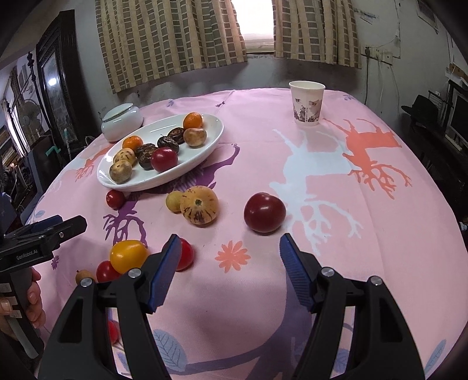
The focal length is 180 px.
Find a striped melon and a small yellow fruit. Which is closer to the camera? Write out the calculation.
Striped melon: pixel (199, 209), depth ~ 17.9 cm
Small yellow fruit: pixel (173, 200), depth ~ 20.2 cm
Comparison: 17.9 < 20.2
Closer to the camera: striped melon
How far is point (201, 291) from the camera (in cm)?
14.1
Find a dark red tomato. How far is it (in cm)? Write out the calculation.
Position in the image: (264, 212)
Edges: (245, 205), (282, 222)
Apparent size = sqrt((282 - 245)**2 + (222 - 205)**2) = 41 px
Physical size ~ 4.0 cm
Depth = focal length * physical size / apparent size = 180 * 4.0 / 41 = 17.6 cm
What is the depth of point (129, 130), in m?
0.43
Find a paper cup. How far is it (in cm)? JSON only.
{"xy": [306, 103], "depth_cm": 28.5}
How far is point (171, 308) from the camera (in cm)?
13.1
